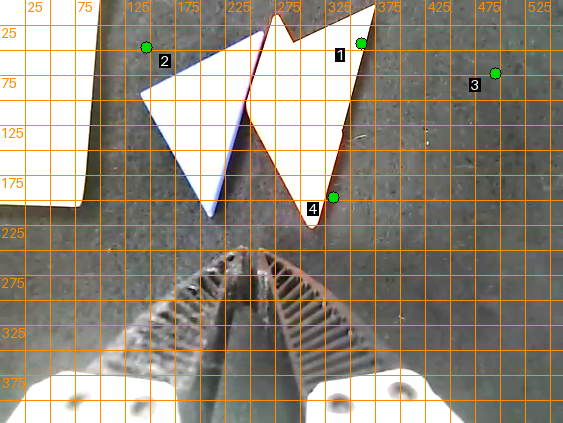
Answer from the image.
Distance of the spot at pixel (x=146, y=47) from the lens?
Around 14.5 cm.
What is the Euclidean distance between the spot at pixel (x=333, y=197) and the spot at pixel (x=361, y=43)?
It's about 5.6 cm.
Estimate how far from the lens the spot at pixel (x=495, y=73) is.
I'd estimate 15.5 cm.
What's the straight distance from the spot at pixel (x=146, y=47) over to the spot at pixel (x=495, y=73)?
Looks like 13.2 cm.
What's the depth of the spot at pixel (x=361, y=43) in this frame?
Looks like 14.3 cm.
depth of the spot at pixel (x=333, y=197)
Its depth is about 14.4 cm.
